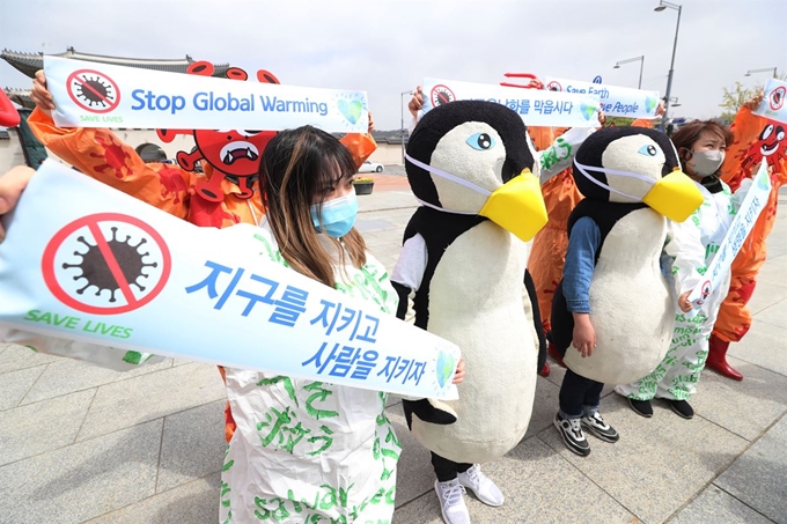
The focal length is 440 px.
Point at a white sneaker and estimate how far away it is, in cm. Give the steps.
Location: (482, 486)
Endpoints: (464, 472), (501, 503)
Apparent span = sqrt((501 - 464)^2 + (503 - 472)^2) = 48 px
Real span: about 18.4 cm
Distance from the camera = focal length * real span / apparent span = 440 * 18.4 / 48 = 168.7 cm
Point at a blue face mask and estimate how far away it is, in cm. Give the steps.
Location: (336, 215)
Endpoints: (315, 227), (357, 203)
Apparent span = sqrt((357 - 315)^2 + (227 - 203)^2) = 48 px
Real span: about 12.4 cm
Distance from the camera = focal length * real span / apparent span = 440 * 12.4 / 48 = 113.7 cm
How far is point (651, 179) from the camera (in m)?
1.548
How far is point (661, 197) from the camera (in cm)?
155.0
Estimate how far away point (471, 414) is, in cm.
135.0
